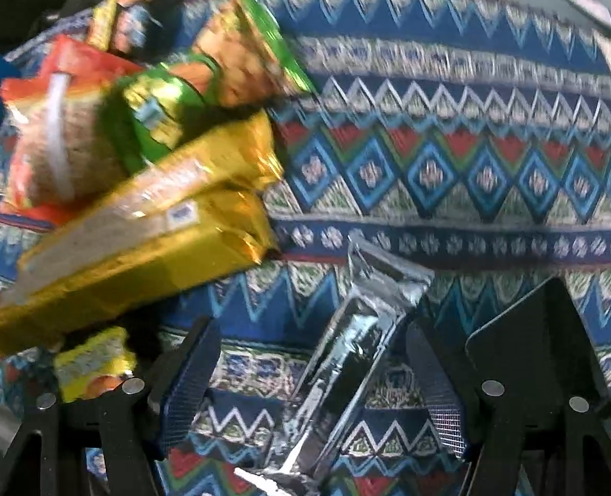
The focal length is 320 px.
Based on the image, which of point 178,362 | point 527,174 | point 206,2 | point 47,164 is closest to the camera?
point 178,362

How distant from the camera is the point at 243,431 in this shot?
0.510 feet

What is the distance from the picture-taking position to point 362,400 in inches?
5.98

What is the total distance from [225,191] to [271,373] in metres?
0.103

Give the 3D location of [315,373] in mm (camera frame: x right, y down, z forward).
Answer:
(5, 63, 156)

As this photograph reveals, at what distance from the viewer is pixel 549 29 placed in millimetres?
154

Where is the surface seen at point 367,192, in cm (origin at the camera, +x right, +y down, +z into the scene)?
(3.6, -3.2, 18.2)

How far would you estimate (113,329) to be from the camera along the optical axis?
15.4 cm

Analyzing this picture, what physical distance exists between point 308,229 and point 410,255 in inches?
2.33

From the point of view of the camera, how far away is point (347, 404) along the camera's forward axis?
0.149 metres

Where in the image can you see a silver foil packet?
[358,338]

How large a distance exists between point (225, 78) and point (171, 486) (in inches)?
9.20

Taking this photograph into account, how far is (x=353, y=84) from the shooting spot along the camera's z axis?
0.622ft

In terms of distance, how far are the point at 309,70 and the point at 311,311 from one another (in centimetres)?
15.4

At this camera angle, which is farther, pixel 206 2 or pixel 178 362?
pixel 206 2

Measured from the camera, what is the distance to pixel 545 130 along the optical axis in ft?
0.531

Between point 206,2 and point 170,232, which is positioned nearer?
point 170,232

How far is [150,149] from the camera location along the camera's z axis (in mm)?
180
